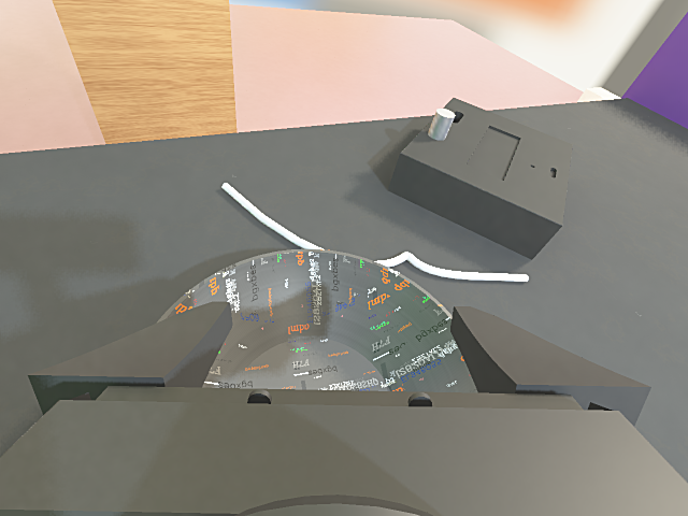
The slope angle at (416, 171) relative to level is 90 deg.
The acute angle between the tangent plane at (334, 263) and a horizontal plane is 61 deg.
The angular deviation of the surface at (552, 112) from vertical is 90 deg.
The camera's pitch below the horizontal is 47 deg.
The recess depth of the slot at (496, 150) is 0.3 centimetres.
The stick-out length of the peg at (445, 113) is 2.5 centimetres.
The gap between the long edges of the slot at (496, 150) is 3.9 centimetres.
